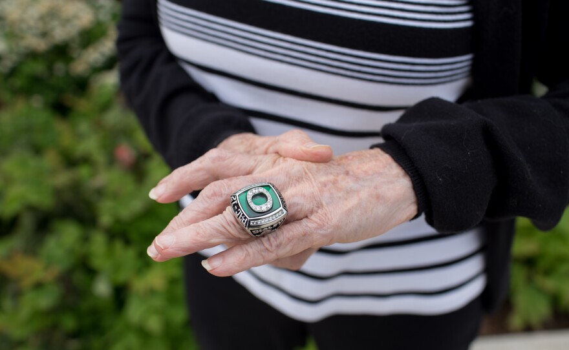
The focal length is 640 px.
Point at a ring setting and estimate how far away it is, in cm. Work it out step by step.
Pixel: (259, 208)
Endpoints: (231, 194), (284, 220)
Span in the image = √((284 − 231)² + (220 − 194)²) = 59 px
Real span ≈ 4.0 cm
Distance from the camera = focal length × real span ÷ span in the image = 640 × 4.0 ÷ 59 = 43.4 cm
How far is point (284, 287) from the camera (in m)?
0.621
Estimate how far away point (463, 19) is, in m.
0.520
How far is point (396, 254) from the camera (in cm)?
60.0
